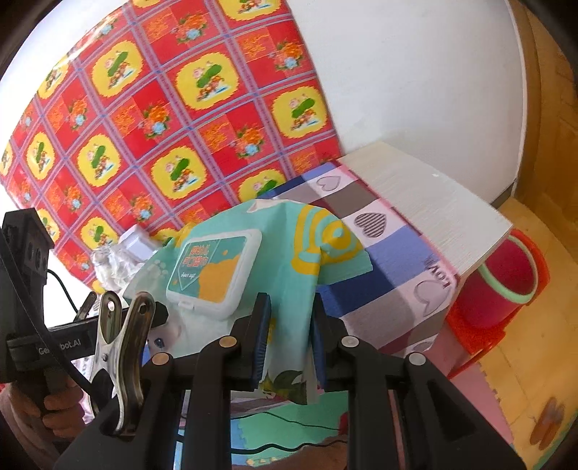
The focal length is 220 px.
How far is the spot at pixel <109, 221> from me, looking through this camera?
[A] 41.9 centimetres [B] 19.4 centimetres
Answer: A
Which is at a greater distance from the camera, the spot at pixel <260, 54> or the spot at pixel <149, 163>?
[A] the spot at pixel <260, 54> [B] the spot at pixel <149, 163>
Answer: B
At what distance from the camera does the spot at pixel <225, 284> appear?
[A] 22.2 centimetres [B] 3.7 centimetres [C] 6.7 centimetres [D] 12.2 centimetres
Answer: D
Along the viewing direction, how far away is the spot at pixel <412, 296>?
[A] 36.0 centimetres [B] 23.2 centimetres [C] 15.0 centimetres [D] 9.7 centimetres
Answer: B
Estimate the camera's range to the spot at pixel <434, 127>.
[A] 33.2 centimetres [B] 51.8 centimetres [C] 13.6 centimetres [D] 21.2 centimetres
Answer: B
